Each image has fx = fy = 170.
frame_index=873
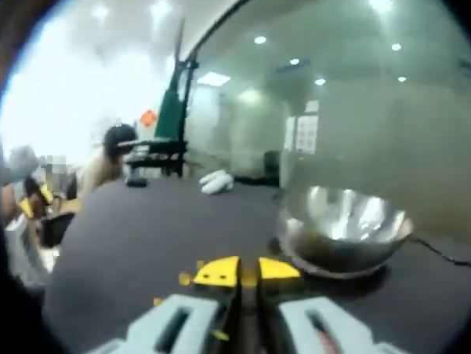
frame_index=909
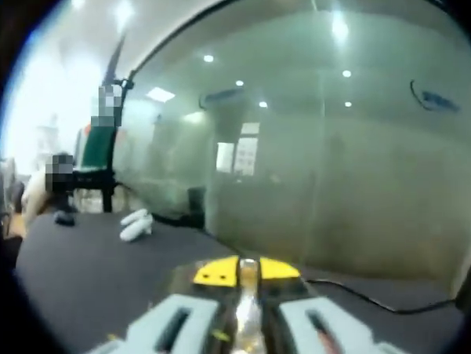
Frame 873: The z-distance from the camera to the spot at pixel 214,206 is 41.5 cm.
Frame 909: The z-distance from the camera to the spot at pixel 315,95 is 40.0 cm.
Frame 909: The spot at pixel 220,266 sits 8.6 cm from the camera.
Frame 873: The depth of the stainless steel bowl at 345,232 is 20.3 cm.
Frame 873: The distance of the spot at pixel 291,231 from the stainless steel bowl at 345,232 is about 13.2 cm.
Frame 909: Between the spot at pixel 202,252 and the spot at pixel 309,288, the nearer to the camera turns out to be the spot at pixel 309,288.
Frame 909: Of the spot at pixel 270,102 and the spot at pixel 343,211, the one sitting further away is the spot at pixel 270,102.
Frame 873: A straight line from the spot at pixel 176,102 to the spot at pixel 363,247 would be 97.0 cm long.
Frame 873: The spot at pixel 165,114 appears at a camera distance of 75.0 cm.
